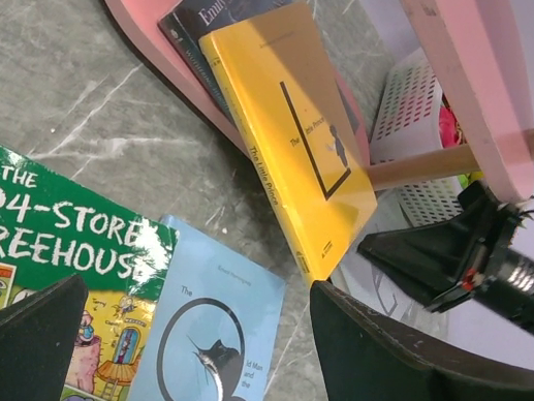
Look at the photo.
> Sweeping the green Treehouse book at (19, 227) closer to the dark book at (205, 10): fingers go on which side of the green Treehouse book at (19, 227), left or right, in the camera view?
Left
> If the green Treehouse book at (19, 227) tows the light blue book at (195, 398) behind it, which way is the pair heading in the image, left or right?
Left
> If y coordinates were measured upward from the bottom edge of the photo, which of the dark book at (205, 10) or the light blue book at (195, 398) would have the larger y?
The dark book
